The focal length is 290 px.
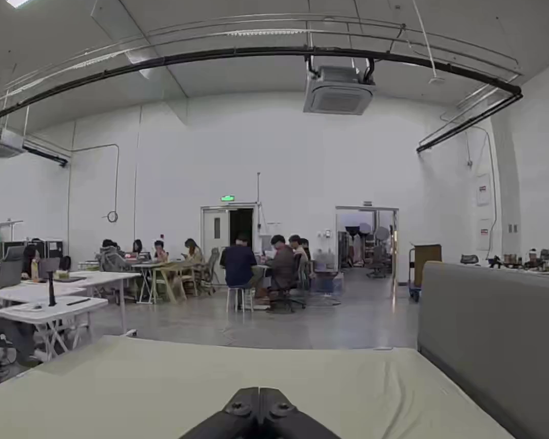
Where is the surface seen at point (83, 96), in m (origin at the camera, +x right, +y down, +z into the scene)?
(-5.161, -3.637, 6.564)

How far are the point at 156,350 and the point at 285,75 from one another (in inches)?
276.66

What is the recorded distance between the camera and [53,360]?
1.105m

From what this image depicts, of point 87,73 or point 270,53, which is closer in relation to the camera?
point 270,53

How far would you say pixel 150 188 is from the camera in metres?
7.546

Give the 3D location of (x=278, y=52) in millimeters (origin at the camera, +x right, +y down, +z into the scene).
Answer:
(77, -2271, 3585)

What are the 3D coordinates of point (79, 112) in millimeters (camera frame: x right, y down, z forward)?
(-5870, -3545, 7349)

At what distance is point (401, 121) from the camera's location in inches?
295.53

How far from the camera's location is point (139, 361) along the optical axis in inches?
49.57

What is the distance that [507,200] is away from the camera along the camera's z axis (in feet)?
19.784

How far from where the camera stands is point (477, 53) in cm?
461.4

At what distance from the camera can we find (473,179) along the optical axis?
716.6 centimetres

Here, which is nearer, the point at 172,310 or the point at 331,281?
the point at 172,310

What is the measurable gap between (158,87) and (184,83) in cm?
111.9

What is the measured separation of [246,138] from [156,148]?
8.303ft

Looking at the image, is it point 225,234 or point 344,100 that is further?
point 225,234

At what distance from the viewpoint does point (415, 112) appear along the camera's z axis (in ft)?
24.636

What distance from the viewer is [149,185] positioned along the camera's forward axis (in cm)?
755.7

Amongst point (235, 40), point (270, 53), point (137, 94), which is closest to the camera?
point (270, 53)

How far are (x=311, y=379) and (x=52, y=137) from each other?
10.619 meters

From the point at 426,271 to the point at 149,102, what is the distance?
28.107 ft

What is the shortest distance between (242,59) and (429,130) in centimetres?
536.7

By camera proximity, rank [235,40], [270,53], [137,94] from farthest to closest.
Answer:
[137,94] → [235,40] → [270,53]
